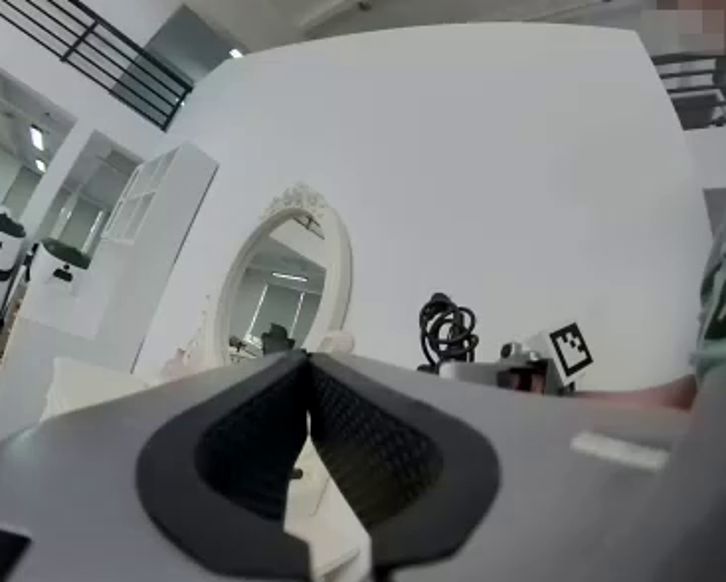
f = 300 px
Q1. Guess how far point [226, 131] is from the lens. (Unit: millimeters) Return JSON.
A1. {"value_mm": 1634}

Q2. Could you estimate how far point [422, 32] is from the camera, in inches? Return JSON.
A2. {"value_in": 37.1}

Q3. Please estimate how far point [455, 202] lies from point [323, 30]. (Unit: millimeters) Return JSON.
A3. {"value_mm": 5376}

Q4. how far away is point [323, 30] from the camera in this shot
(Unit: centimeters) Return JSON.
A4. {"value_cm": 390.2}

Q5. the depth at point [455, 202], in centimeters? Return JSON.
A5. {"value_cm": 71.8}

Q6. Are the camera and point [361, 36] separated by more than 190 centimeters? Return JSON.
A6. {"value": false}

